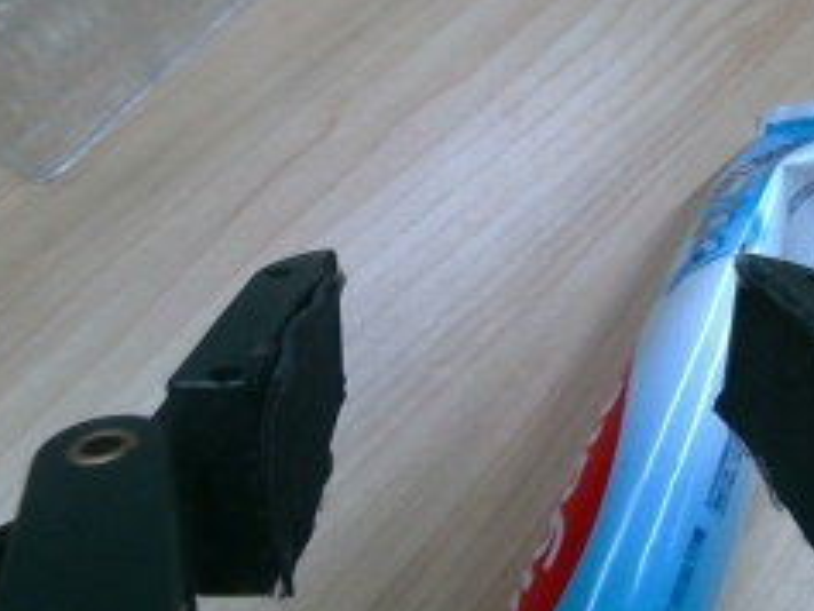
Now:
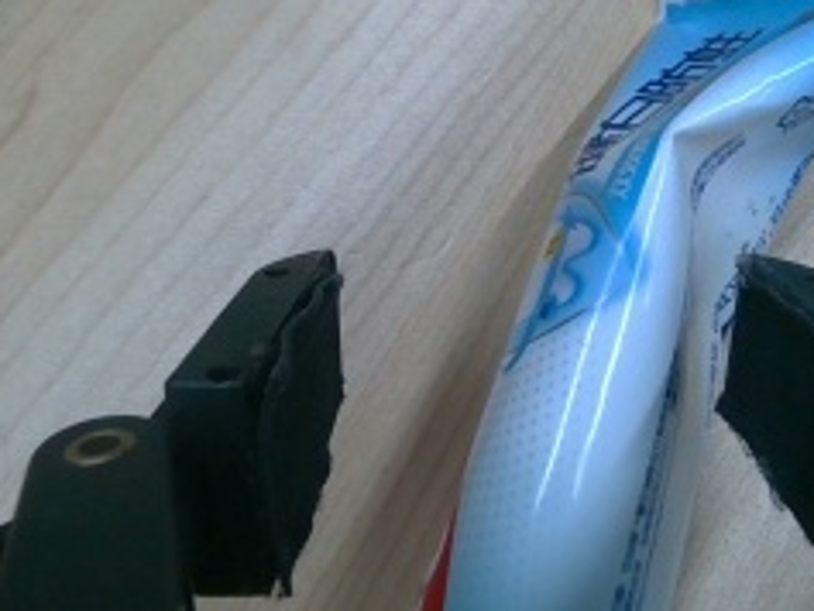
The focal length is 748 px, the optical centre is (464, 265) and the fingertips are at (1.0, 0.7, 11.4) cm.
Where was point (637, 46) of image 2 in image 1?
[746, 145]
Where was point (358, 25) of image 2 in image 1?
[556, 110]
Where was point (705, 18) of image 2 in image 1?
[788, 132]
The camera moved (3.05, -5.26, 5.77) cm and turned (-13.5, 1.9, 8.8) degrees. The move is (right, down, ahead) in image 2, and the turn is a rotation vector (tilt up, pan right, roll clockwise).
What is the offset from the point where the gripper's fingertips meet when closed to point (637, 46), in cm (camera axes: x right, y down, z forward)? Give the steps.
In image 1: (746, 145)
Lens distortion: small
Corrected for the turn = (746, 145) rotated by (13.5, -1.9, -8.8) degrees = (701, -87)
Disparity in y = -87 − 46 = -133 px
Pixels from centre = -87 − 265 = -352 px
Depth = (focal length × move down − pixels from centre × move ahead) / disparity = (748 × (-5.26) − (-352) × 5.77) / (-133) = (-3934.48 − (-2031.04)) / (-133) = -1903.44 / (-133) = 14.3 cm
Right of the camera = (x − centre x) × depth / focal length = (637 − 464) × 14.3 / 748 = 3.3 cm
Down from the camera = (y − centre y) × depth / focal length = (46 − 265) × 14.3 / 748 = -4.2 cm
From the fingertips = (right, down, depth) − fingertips = (3.3, -4.2, 14.3) − (1.0, 0.7, 11.4) = (2.3, -4.9, 2.9) cm
Between the fingers? no
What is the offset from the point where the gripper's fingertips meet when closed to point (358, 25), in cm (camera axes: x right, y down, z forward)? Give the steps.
In image 1: (556, 110)
Lens distortion: small
Corrected for the turn = (556, 110) rotated by (13.5, -1.9, -8.8) degrees = (497, -97)
Disparity in x = 497 − 358 = 139 px
Pixels from centre = 497 − 464 = 33 px
Depth = (focal length × move right − pixels from centre × move ahead) / disparity = (748 × 3.05 − 33 × 5.77) / 139 = (2281.4 − 190.41) / 139 = 2090.99 / 139 = 15.0 cm
Right of the camera = (x − centre x) × depth / focal length = (358 − 464) × 15.0 / 748 = -2.1 cm
Down from the camera = (y − centre y) × depth / focal length = (25 − 265) × 15.0 / 748 = -4.8 cm
From the fingertips = (right, down, depth) − fingertips = (-2.1, -4.8, 15.0) − (1.0, 0.7, 11.4) = (-3.1, -5.5, 3.6) cm
Between the fingers? no
